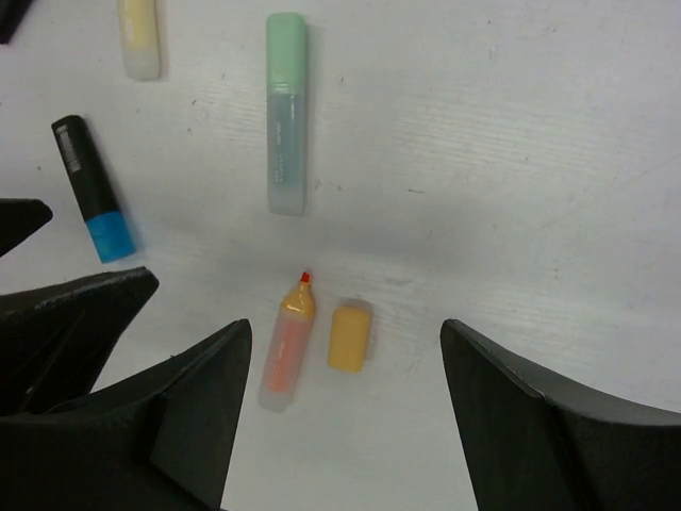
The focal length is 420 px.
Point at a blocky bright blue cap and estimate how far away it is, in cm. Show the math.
Location: (110, 233)
Edges: (102, 215), (119, 258)
Span in pixels = √((119 - 102)² + (258 - 215)²) = 46 px
Real span ≈ 3.2 cm
Depth = focal length · real span / span in pixels = 420 · 3.2 / 46 = 29.2 cm
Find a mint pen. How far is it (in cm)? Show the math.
Location: (287, 37)
Edges: (267, 113), (304, 113)
Span in pixels = 304 - 267 = 37 px
Real span ≈ 2.3 cm
Depth = focal length · real span / span in pixels = 420 · 2.3 / 37 = 26.1 cm
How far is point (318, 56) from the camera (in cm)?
25.5
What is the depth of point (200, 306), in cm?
30.5
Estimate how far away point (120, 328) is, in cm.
17.7
